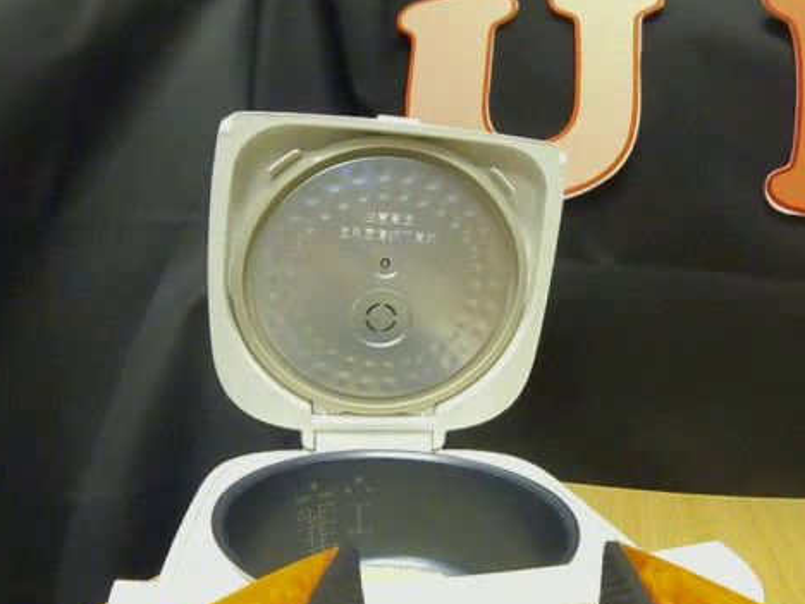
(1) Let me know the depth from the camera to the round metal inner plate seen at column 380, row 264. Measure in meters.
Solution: About 0.364 m from the camera.
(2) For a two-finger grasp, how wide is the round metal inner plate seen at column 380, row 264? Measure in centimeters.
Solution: Something like 19.5 cm.
